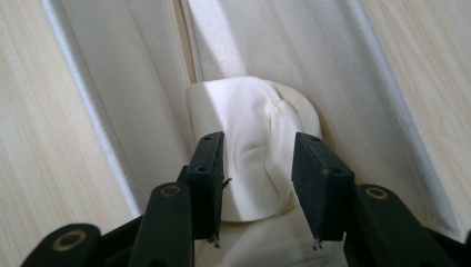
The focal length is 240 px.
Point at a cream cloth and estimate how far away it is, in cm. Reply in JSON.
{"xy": [248, 107], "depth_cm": 14.0}
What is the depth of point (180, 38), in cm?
17.9
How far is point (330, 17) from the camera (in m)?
0.096
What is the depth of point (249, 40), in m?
0.176
